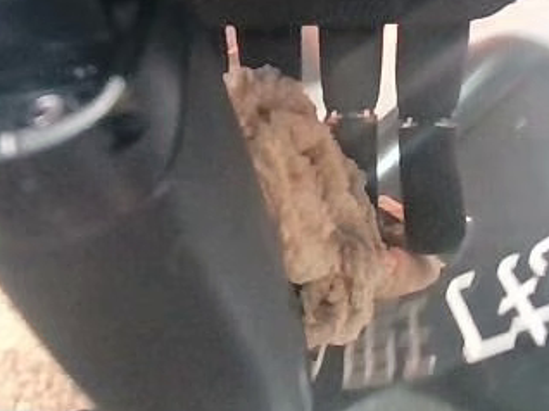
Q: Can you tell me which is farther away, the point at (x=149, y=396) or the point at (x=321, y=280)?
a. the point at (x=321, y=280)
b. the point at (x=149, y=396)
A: a. the point at (x=321, y=280)
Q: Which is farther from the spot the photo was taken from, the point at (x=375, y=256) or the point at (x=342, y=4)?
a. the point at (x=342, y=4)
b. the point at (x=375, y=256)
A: b. the point at (x=375, y=256)
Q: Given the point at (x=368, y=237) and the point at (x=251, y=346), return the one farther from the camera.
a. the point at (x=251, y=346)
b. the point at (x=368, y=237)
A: b. the point at (x=368, y=237)
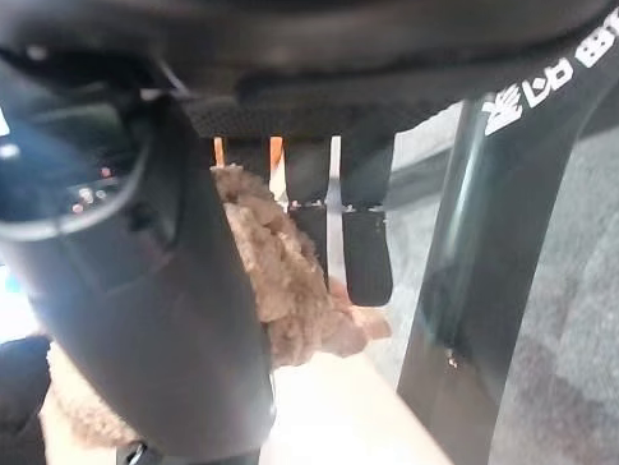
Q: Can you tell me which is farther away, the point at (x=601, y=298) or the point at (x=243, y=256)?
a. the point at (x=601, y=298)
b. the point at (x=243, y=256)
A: a. the point at (x=601, y=298)
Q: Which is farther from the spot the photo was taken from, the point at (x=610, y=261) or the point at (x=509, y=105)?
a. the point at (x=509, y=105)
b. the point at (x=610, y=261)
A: b. the point at (x=610, y=261)
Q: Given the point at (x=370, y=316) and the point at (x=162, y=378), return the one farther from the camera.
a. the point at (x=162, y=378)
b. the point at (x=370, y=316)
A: b. the point at (x=370, y=316)
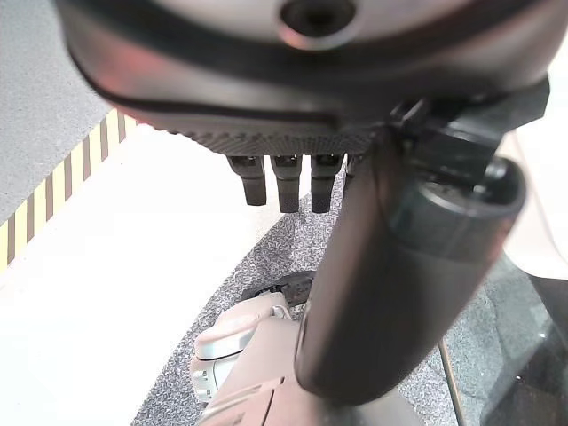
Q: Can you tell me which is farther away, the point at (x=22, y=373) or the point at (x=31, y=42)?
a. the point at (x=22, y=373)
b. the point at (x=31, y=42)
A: b. the point at (x=31, y=42)
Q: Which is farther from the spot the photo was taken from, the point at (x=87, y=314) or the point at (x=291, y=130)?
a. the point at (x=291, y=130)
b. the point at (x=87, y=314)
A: b. the point at (x=87, y=314)
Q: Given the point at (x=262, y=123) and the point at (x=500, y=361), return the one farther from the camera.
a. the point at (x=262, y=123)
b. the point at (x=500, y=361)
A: b. the point at (x=500, y=361)
